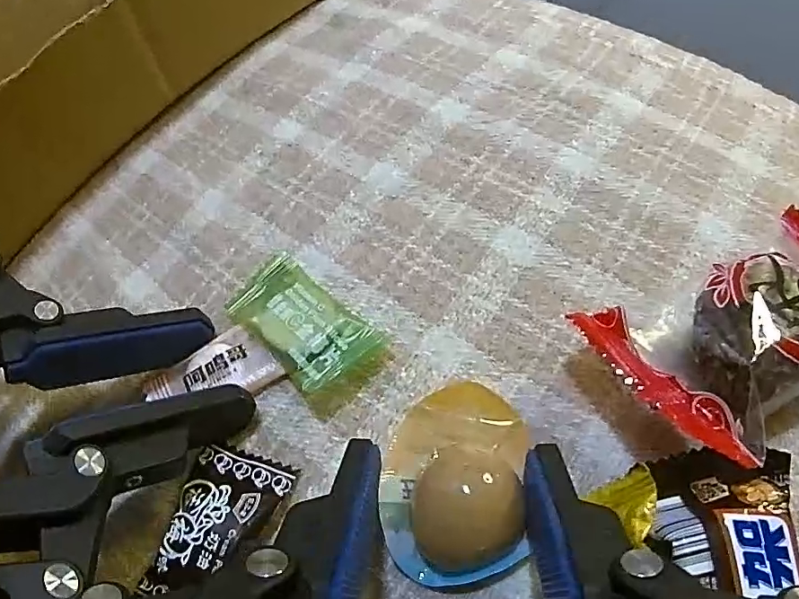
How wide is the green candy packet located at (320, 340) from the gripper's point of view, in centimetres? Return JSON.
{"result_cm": 2.2}
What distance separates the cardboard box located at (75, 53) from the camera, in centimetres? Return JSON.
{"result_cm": 14.8}
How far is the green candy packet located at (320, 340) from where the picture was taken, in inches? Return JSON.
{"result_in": 5.7}
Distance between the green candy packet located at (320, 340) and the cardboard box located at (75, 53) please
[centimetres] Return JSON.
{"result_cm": 14.0}
